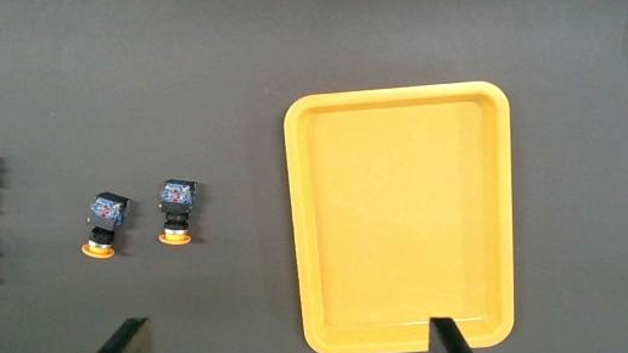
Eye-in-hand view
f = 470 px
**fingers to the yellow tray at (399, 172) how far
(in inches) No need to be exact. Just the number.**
17

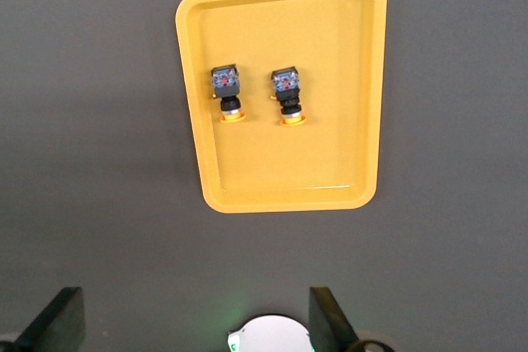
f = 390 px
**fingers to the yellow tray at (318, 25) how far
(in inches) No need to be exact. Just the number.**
18

